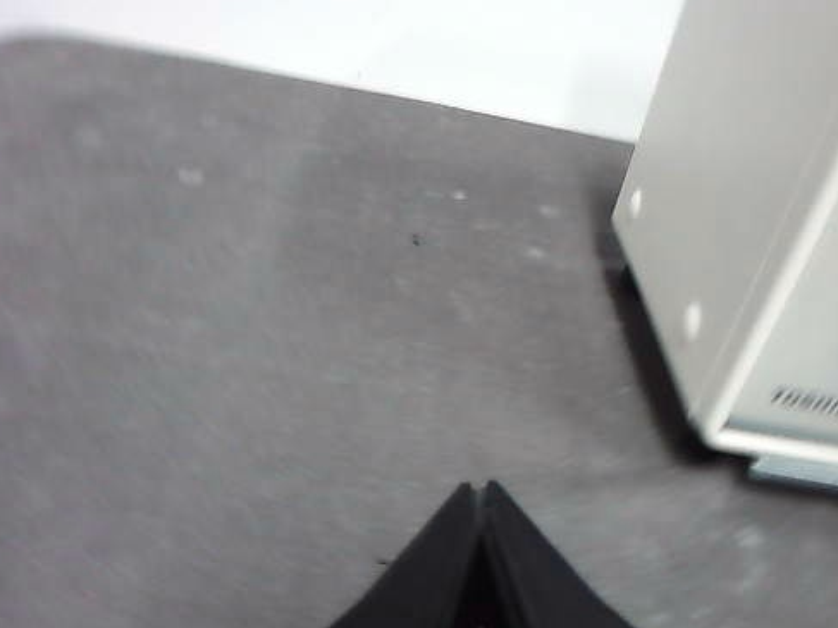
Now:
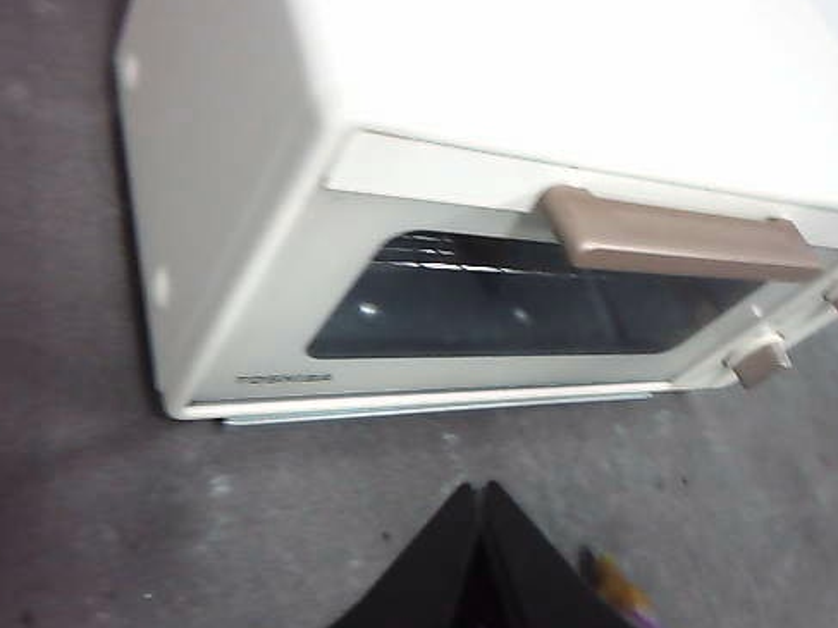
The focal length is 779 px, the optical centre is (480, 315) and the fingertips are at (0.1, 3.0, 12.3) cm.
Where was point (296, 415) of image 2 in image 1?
[826, 469]
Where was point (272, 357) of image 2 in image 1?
[816, 360]
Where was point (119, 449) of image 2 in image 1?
[651, 483]
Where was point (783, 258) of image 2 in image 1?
out of view
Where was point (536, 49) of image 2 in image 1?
out of view
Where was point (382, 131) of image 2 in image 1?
out of view
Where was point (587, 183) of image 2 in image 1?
out of view
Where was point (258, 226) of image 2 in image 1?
[830, 155]
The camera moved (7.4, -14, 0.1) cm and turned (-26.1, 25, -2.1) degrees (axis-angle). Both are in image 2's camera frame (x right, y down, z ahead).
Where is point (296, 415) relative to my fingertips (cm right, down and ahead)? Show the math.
Match in image 1: (826, 469)
Lens distortion: small
With the camera's turn undone = (826, 469) rotated by (26.1, -25, 2.1) degrees = (464, 110)
Parallax in y = 110 - 415 = -305 px
Pixels from centre = 110 - 315 = -205 px
Depth = (focal length × move down - pixels from centre × move ahead) / parallax = (779 × (-14) - (-205) × 0.1) / (-305) = (-10906 - (-20.5)) / (-305) = -10885.5 / (-305) = 35.7 cm
Right of the camera = (x - centre x) × depth / focal length = (296 - 480) × 35.7 / 779 = -8.4 cm
Down from the camera = (y - centre y) × depth / focal length = (415 - 315) × 35.7 / 779 = 4.6 cm
Offset = (right, down, depth) - fingertips = (-8.4, 4.6, 35.7) - (0.1, 3.0, 12.3) = (-8.5, 1.6, 23.4) cm
Between the fingers? no
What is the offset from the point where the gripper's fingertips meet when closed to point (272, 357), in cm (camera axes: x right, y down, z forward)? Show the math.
Match in image 1: (816, 360)
Lens distortion: small
With the camera's turn undone = (816, 360) rotated by (26.1, -25, 2.1) degrees = (468, 0)
Parallax in y = 0 - 357 = -357 px
Pixels from centre = 0 - 315 = -315 px
Depth = (focal length × move down - pixels from centre × move ahead) / parallax = (779 × (-14) - (-315) × 0.1) / (-357) = (-10906 - (-31.5)) / (-357) = -10874.5 / (-357) = 30.5 cm
Right of the camera = (x - centre x) × depth / focal length = (272 - 480) × 30.5 / 779 = -8.1 cm
Down from the camera = (y - centre y) × depth / focal length = (357 - 315) × 30.5 / 779 = 1.6 cm
Offset = (right, down, depth) - fingertips = (-8.1, 1.6, 30.5) - (0.1, 3.0, 12.3) = (-8.2, -1.4, 18.2) cm
Between the fingers? no
